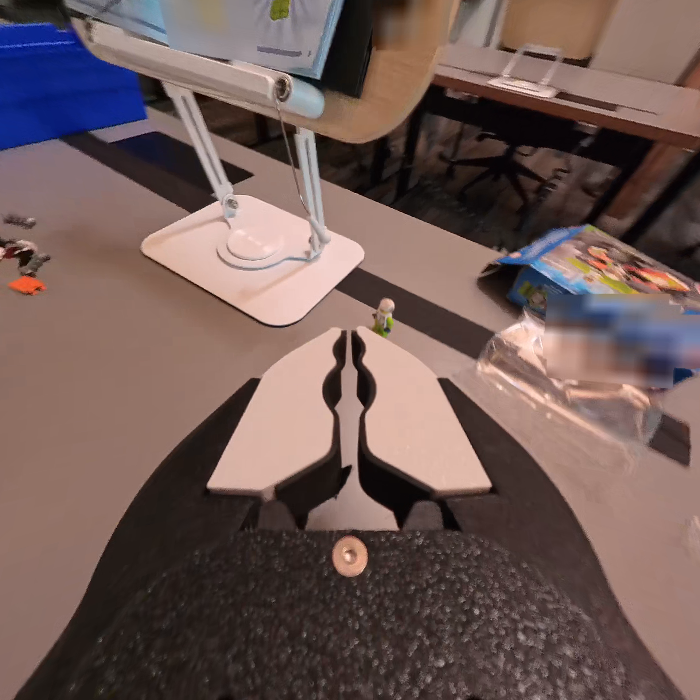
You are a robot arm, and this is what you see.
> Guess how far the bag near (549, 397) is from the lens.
Roughly 253mm
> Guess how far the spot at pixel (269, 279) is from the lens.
Roughly 320mm
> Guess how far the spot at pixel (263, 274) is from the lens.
Roughly 324mm
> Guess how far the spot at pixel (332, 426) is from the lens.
Roughly 78mm
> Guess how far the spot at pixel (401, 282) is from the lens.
Roughly 338mm
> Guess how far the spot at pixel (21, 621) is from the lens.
Roughly 154mm
